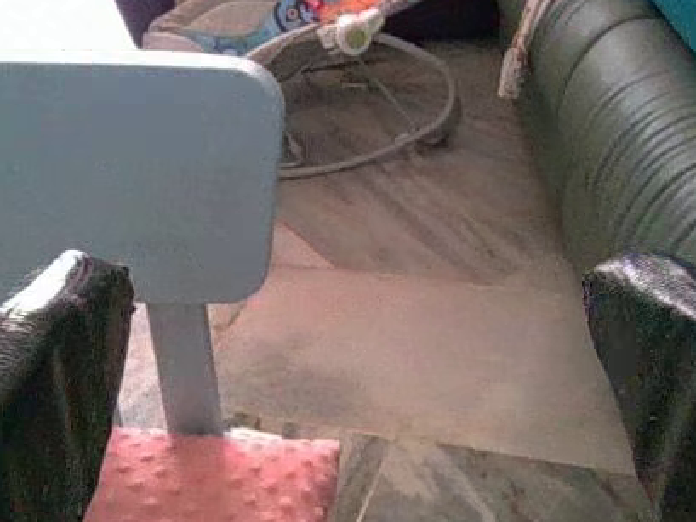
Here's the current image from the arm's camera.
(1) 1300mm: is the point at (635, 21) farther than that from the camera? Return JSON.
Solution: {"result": false}
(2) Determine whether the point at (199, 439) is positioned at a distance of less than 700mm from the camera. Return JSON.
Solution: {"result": true}
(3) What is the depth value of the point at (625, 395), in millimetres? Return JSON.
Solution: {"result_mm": 95}
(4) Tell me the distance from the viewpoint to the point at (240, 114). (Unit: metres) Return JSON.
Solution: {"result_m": 0.441}
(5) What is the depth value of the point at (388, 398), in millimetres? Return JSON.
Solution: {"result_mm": 1019}
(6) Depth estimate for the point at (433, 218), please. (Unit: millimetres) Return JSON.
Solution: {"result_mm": 1301}
